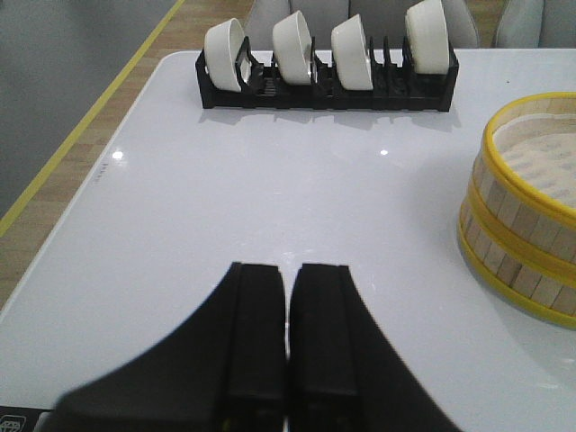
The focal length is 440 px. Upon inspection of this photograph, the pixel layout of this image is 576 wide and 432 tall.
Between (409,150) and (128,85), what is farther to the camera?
(128,85)

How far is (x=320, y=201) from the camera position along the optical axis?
0.563 meters

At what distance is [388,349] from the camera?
3.27 inches

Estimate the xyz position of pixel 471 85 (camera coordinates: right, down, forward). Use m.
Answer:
(0.313, -0.191, 0.763)

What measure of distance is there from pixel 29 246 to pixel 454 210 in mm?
1585

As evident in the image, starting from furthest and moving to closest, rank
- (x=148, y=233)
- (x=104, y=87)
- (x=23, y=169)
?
(x=104, y=87) > (x=23, y=169) > (x=148, y=233)

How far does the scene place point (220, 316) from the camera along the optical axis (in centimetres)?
8.9

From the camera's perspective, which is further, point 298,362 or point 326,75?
point 326,75

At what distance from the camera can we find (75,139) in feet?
6.991

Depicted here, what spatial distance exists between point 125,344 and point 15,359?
0.103 meters

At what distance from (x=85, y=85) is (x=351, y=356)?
98.74 inches

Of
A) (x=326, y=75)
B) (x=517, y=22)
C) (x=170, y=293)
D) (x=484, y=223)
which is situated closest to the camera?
(x=484, y=223)

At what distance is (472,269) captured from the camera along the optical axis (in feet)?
1.556

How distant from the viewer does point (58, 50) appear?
2066mm

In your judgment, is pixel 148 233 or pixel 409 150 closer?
pixel 148 233

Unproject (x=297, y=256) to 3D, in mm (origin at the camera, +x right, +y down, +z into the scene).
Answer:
(10, 69, 497)

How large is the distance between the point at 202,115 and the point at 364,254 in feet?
1.254

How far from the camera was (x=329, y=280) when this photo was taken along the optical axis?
10.6 cm

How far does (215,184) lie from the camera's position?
59.8 centimetres

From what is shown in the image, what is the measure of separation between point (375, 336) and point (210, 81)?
68.6 centimetres

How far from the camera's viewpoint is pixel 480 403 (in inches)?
14.69

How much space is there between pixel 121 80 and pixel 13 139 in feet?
2.983

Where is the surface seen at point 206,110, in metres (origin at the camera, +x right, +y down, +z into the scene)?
(-0.138, -0.144, 0.741)
